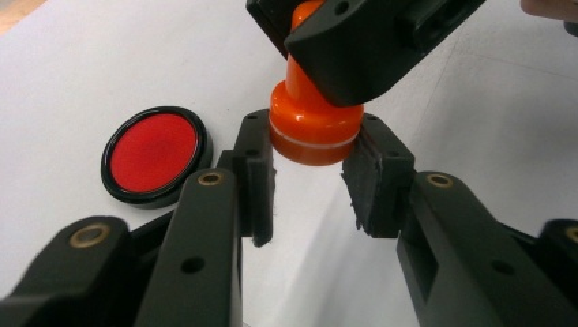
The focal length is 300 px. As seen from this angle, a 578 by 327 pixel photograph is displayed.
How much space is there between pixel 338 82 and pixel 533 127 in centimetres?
16.7

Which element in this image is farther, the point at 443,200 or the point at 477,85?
the point at 477,85

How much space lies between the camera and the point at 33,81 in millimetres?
250

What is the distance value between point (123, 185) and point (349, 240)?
5.23 inches

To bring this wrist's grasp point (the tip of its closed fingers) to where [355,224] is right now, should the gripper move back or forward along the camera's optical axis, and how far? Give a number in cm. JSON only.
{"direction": "forward", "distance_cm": 4.7}

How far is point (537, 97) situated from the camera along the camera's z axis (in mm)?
175

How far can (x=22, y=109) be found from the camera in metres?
0.235

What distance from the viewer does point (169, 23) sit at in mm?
259

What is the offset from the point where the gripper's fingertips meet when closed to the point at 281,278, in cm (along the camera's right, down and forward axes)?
(-0.9, 6.2, 4.0)

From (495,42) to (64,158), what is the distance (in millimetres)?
307

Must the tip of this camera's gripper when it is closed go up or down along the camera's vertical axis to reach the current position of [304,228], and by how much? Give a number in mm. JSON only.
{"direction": "down", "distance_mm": 39}

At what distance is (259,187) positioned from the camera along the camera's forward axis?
0.073m

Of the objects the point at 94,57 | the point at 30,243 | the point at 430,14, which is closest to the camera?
the point at 430,14

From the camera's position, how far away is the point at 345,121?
75mm

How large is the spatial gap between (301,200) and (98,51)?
9.01 inches

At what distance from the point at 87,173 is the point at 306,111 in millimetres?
185

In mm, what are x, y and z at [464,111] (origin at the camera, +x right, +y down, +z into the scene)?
(106, -32, 178)

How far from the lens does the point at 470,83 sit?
0.611ft

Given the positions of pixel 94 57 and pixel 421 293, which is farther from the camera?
pixel 94 57

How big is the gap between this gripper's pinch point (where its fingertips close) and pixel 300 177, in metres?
0.066

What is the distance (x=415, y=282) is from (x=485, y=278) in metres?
0.027

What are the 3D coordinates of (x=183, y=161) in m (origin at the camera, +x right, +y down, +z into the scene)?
(-0.063, -0.001, 0.175)

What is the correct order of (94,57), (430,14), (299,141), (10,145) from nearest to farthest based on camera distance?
(430,14), (299,141), (10,145), (94,57)

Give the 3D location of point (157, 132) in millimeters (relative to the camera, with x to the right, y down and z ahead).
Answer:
(-84, -20, 188)

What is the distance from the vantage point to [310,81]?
69 mm

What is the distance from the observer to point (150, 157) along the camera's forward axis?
18.0cm

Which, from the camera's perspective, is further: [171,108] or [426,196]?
[171,108]
